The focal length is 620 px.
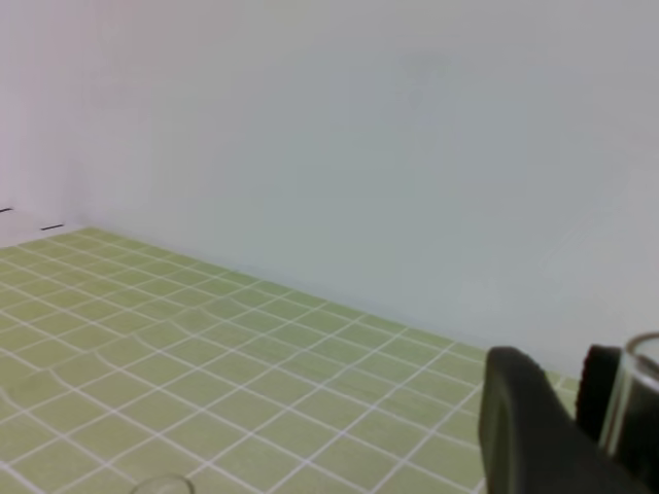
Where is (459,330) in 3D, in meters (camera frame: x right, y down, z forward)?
(0.131, 0.062, 0.580)

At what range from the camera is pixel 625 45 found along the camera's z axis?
1.443ft

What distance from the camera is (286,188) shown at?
2.168 ft

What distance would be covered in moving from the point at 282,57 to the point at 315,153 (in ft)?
0.325

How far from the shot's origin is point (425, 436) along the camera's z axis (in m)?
0.428

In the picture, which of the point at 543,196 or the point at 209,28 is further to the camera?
the point at 209,28

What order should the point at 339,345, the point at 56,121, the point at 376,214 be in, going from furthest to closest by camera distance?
1. the point at 56,121
2. the point at 376,214
3. the point at 339,345

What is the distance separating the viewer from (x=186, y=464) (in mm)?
390

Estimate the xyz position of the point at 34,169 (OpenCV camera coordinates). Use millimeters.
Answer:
(-425, -142, 946)

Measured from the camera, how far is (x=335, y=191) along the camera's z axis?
62.4cm

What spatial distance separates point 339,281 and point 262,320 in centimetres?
9.8

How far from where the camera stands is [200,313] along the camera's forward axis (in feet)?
2.004

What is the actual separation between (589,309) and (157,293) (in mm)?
413

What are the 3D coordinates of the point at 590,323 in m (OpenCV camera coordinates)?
(0.218, 0.048, 0.506)

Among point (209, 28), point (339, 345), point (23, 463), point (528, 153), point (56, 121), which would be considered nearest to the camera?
point (23, 463)

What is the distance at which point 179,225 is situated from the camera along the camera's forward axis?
78.0cm

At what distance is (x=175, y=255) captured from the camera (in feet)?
2.544

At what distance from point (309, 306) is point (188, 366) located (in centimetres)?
16.7

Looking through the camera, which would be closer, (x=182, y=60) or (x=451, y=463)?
(x=451, y=463)

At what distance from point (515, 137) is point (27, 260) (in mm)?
559

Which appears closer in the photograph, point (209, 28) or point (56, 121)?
point (209, 28)

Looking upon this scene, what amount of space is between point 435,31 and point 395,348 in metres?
0.270

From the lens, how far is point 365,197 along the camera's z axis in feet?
1.985
